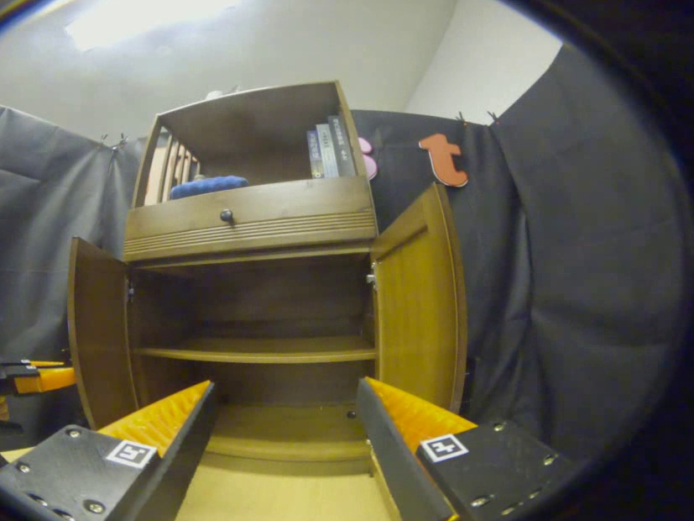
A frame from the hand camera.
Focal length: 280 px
Depth check: which is nearer the camera, the brown wooden shoe cabinet at column 248, row 216 or the surface at column 198, row 297? -> The brown wooden shoe cabinet at column 248, row 216.
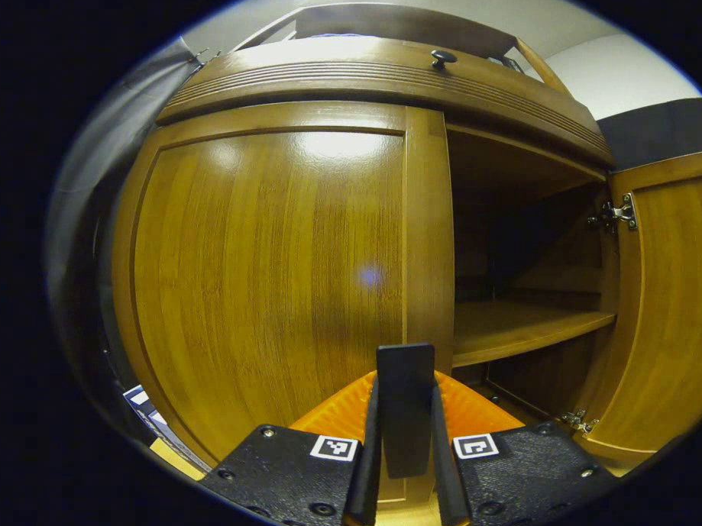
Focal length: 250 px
Depth check: which is nearer the camera, the surface at column 595, row 192 or the handle at column 405, row 397? -> The handle at column 405, row 397.
